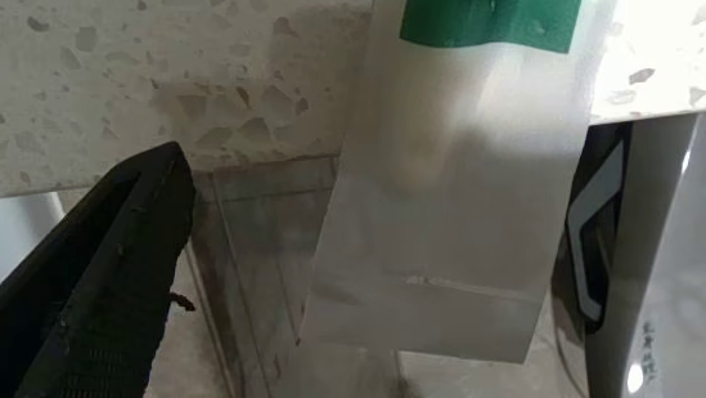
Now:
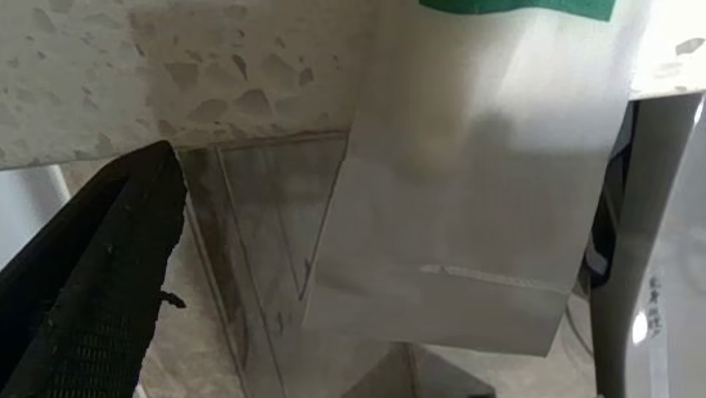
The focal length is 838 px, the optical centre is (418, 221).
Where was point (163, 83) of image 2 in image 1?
[175, 113]
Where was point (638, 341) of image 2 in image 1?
[634, 389]
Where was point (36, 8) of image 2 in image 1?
[63, 47]
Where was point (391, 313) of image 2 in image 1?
[380, 322]
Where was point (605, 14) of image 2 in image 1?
[564, 47]
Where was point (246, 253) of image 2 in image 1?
[244, 298]
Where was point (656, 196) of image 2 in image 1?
[647, 242]
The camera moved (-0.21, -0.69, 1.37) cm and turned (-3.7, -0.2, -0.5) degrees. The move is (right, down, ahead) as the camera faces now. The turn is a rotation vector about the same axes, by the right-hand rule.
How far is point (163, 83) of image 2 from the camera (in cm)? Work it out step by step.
Match in image 1: (175, 113)
Lens distortion: small
Corrected for the turn = (175, 113) rotated by (3.7, 0.2, 0.5) degrees = (177, 55)
Shift in y = 55 - 83 = -28 px
Pixels from centre = 55 - 221 = -166 px
Depth = (focal length * move down - pixels from centre * move ahead) / shift = (838 * (-0.69) - (-166) * 1.37) / (-28) = (-578.22 - (-227.42)) / (-28) = -350.8 / (-28) = 12.5 cm
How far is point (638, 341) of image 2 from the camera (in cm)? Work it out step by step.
Match in image 1: (634, 389)
Lens distortion: small
Corrected for the turn = (634, 389) rotated by (3.7, 0.2, 0.5) degrees = (634, 335)
Shift in y = 335 - 341 = -6 px, too small to triangulate
Estimated depth ~ 87.6 cm
